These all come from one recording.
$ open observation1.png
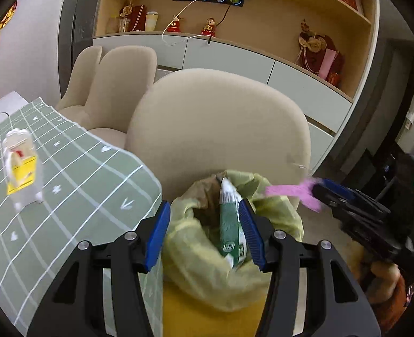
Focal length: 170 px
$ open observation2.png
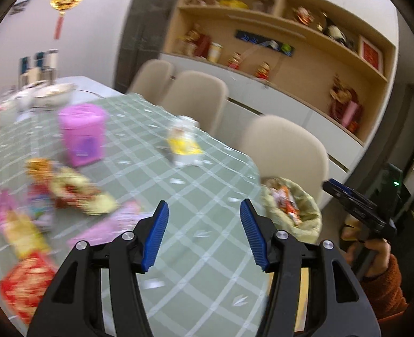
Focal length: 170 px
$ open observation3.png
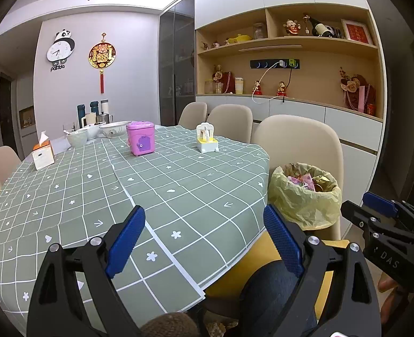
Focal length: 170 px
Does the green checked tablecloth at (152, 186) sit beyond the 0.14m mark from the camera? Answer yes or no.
yes

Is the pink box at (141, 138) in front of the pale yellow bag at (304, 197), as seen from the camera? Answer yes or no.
no

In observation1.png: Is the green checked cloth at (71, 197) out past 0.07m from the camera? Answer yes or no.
yes

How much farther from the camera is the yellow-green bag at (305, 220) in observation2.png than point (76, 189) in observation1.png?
0.283m

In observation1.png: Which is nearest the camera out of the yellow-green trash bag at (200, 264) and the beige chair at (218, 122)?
the yellow-green trash bag

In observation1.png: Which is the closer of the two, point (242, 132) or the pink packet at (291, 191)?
the pink packet at (291, 191)

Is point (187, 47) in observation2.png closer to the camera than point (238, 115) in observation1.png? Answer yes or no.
no

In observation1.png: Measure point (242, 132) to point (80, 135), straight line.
0.295m

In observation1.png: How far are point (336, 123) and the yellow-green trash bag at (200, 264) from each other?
0.799m

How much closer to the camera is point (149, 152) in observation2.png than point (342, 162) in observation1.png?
1.564m

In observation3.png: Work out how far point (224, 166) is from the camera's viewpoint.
0.389m

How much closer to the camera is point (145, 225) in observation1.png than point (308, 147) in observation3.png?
0.448m

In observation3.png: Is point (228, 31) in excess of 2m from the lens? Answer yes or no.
no

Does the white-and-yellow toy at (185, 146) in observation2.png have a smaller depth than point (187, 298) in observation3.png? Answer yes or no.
no

